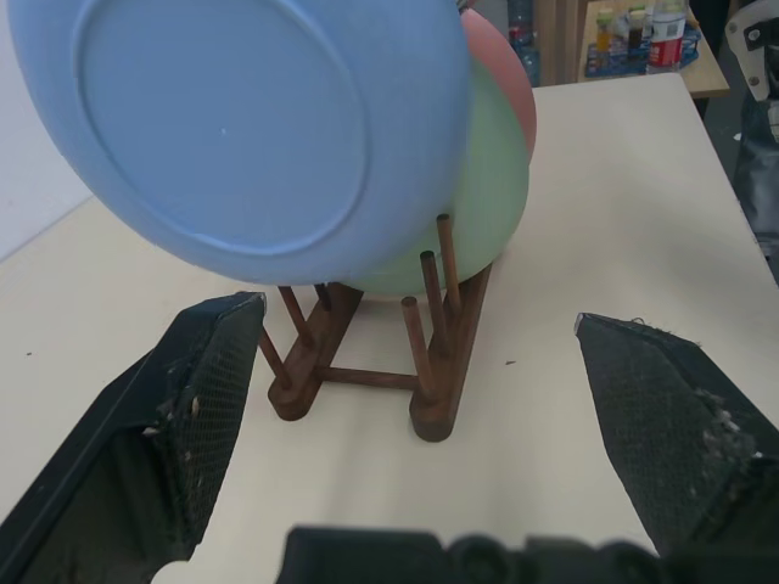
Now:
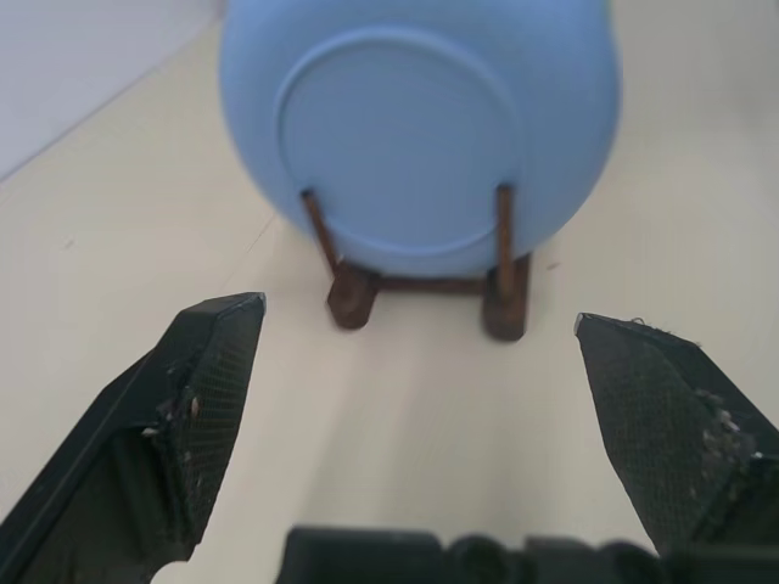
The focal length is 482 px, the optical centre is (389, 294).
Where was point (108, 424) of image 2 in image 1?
on the gripper
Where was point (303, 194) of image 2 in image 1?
hidden
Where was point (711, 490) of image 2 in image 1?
on the gripper
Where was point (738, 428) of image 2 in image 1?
on the gripper
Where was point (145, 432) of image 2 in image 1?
on the gripper
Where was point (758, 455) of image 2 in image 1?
on the gripper
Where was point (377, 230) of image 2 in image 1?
moved
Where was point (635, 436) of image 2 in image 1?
on the gripper
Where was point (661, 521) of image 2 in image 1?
on the gripper
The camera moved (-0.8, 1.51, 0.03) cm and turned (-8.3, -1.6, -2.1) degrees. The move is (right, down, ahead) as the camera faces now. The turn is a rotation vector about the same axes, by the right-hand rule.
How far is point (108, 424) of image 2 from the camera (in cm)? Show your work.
Match in image 1: it moves with the camera, so can't triangulate
Estimated depth ~ 5.9 cm
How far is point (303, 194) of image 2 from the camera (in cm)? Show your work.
Match in image 1: hidden, so can't triangulate
Estimated depth ~ 22.0 cm
